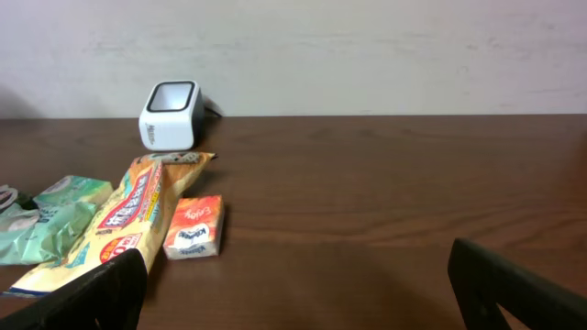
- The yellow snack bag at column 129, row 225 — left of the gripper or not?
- yes
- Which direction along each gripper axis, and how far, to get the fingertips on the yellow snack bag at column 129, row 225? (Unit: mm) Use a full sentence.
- Shift 162 mm to the left, 108 mm down and 171 mm forward.
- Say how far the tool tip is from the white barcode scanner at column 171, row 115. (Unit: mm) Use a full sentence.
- The distance separating the white barcode scanner at column 171, row 115 from the fingertips is 447 mm.
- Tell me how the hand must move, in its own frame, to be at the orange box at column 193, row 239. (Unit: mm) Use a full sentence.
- It's 98 mm to the left, 119 mm down and 163 mm forward in the gripper's frame.
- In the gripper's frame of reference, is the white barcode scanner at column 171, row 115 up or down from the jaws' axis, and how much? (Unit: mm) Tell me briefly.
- Move the gripper 57 mm down.
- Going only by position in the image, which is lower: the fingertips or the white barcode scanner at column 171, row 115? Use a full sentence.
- The fingertips are lower in the image.
